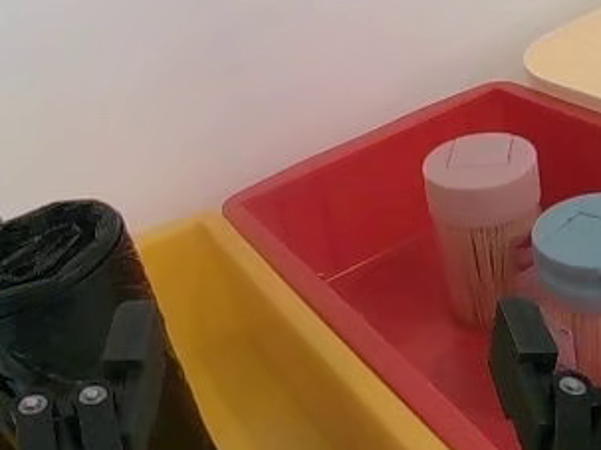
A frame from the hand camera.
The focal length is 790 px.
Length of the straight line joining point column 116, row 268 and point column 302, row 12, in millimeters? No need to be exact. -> around 314 mm
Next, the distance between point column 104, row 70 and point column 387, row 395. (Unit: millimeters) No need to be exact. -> around 265 mm
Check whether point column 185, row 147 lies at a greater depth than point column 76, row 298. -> yes
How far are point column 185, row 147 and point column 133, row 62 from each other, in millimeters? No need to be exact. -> around 58 mm
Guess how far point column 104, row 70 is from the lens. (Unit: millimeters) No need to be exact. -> around 432 mm
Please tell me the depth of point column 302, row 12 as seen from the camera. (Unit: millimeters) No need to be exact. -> around 467 mm
